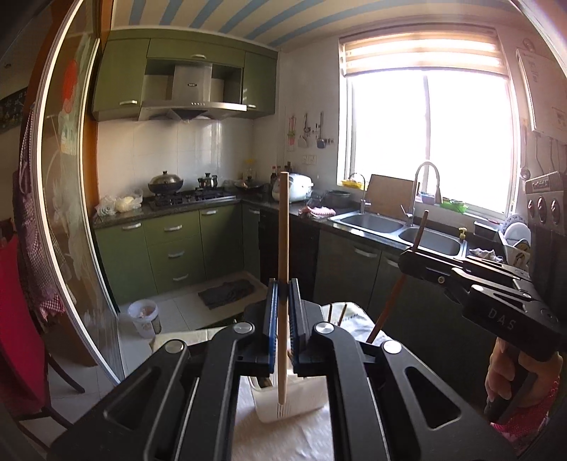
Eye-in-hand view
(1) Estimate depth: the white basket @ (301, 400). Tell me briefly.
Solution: The camera is 0.27 metres from the white basket @ (301, 400).
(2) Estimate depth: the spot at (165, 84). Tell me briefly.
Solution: The camera is 1.53 metres from the spot at (165, 84).
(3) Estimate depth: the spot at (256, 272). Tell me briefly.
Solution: The camera is 1.94 metres from the spot at (256, 272).
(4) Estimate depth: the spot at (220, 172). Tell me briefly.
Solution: The camera is 2.23 metres from the spot at (220, 172).
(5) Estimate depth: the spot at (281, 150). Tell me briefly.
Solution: The camera is 2.11 metres from the spot at (281, 150).
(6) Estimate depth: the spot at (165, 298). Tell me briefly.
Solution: The camera is 1.65 metres from the spot at (165, 298).
